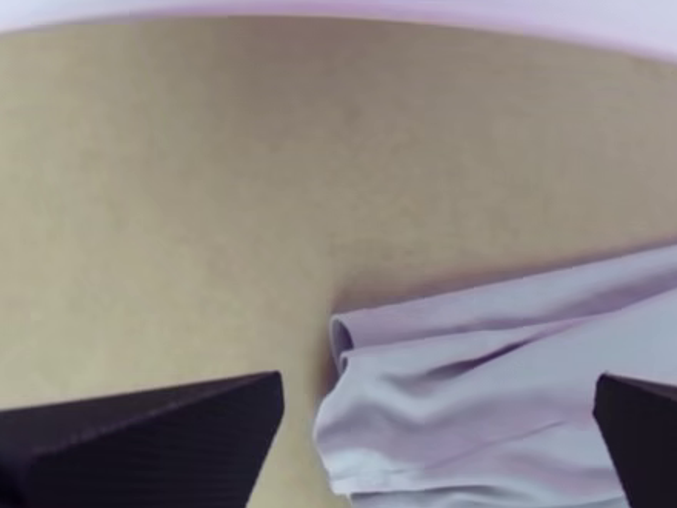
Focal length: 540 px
the spot at 170,507 depth value (millimetres) = 69
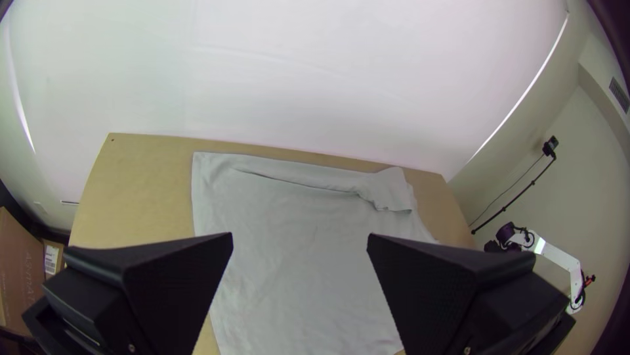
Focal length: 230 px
the spot at 289,122 depth value (millimetres) = 556
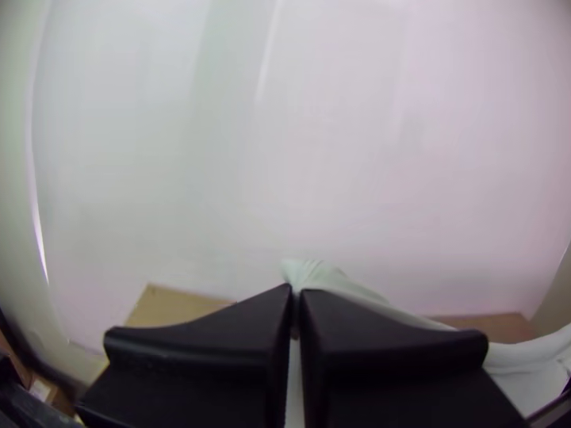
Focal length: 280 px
the spot at 496,251 depth value (millimetres) = 617
